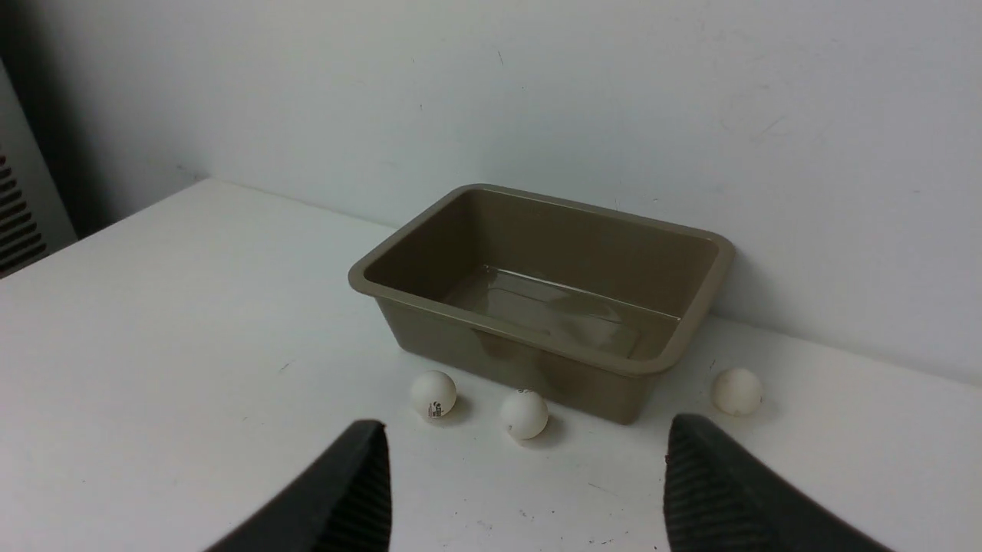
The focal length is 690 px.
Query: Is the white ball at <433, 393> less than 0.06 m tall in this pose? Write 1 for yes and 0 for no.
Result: 1
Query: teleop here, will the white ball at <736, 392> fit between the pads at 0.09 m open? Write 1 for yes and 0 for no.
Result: 1
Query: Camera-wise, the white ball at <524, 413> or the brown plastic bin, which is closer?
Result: That's the white ball.
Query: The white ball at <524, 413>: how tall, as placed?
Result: Its top is 0.038 m up.
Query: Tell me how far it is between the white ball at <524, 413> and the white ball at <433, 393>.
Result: Just about 0.081 m.
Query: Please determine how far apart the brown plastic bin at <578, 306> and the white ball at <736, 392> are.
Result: Roughly 0.204 m.
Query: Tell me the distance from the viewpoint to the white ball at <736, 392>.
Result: 0.572 m, roughly.
